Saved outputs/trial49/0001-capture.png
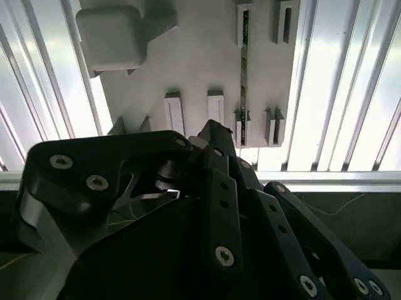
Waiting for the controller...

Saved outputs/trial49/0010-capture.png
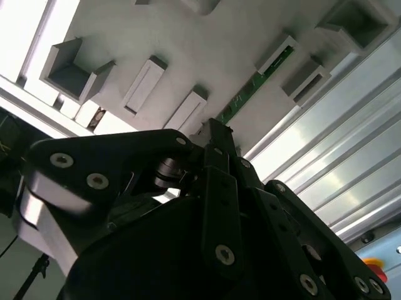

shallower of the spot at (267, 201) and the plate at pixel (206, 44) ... the spot at (267, 201)
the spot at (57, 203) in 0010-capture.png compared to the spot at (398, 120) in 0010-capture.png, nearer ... the spot at (57, 203) in 0010-capture.png
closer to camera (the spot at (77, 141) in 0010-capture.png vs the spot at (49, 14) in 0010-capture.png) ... the spot at (77, 141) in 0010-capture.png
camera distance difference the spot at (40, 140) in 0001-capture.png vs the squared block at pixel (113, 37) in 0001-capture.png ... 20.8 cm
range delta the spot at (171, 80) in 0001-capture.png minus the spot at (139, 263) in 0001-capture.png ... 20.8 cm
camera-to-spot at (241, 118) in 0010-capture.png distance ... 25.1 cm
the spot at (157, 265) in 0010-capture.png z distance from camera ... 6.2 cm
